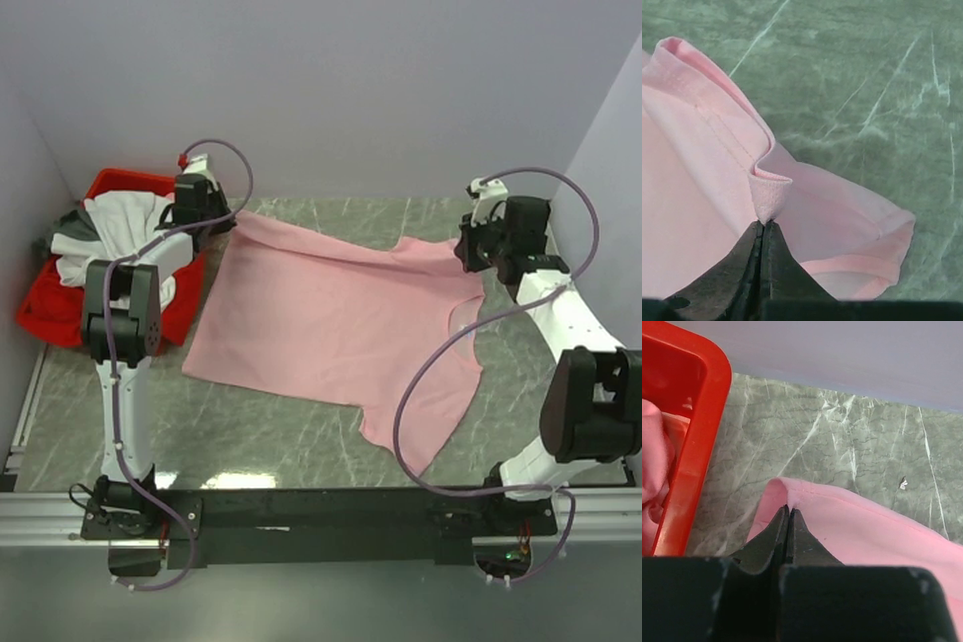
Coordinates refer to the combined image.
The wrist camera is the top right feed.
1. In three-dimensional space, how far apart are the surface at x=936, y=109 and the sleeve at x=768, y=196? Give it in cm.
22.7
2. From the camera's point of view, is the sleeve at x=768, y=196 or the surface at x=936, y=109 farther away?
surface at x=936, y=109
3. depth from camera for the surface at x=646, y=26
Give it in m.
0.337
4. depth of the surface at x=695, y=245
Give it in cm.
30.2
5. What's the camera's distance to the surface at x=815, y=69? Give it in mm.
335
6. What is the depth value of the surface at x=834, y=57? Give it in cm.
33.8
